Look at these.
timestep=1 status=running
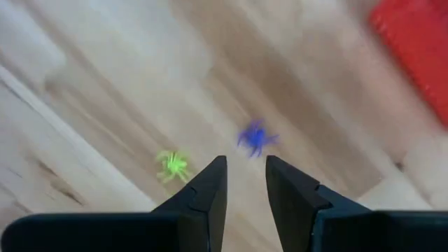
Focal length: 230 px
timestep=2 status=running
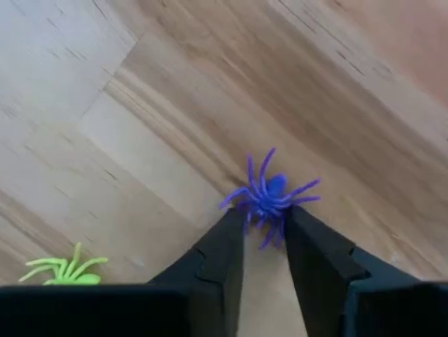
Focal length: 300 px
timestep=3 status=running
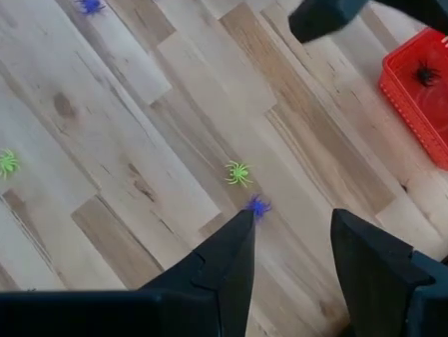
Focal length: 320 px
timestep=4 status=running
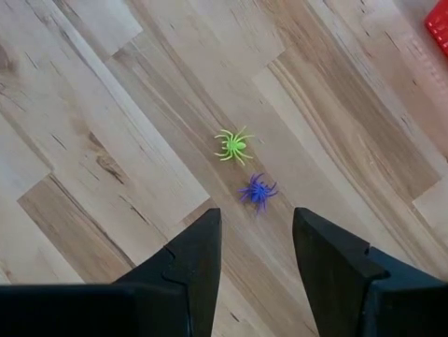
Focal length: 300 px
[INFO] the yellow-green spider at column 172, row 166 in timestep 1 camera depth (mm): 198
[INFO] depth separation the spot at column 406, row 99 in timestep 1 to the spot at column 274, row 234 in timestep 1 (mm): 29
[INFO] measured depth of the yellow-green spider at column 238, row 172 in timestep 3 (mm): 367
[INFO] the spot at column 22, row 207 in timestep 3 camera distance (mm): 387
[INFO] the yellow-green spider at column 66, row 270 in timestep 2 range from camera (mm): 115
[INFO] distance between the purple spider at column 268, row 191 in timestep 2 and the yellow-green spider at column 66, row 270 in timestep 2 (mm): 81
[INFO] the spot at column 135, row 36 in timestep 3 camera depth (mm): 387
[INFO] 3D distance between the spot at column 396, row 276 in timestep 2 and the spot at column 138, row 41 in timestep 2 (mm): 102
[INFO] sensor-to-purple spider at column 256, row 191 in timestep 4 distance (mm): 258
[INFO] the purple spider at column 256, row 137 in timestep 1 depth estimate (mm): 191
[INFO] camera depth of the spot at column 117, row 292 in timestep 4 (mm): 35
